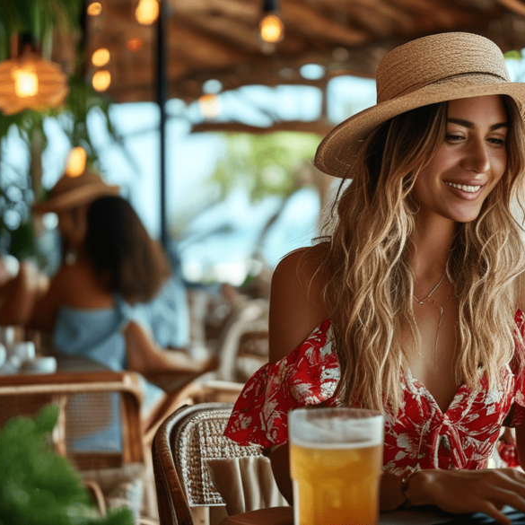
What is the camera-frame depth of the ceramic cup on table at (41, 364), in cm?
291.0
